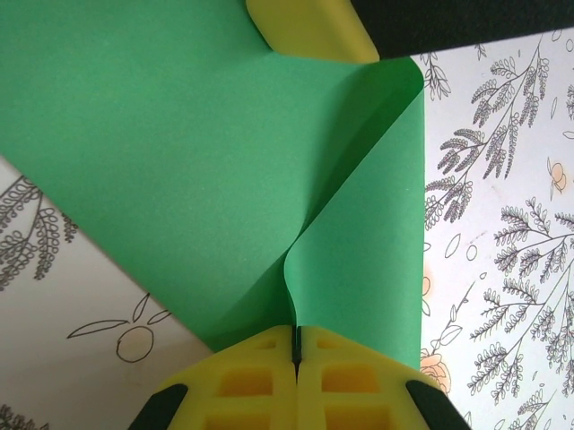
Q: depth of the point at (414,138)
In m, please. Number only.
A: 0.113
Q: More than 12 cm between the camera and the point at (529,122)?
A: Yes
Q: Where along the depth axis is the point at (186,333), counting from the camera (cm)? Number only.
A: 8.6
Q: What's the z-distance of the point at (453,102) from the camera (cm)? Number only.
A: 12.8
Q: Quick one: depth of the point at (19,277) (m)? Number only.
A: 0.071
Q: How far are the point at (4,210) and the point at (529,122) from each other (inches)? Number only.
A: 7.3
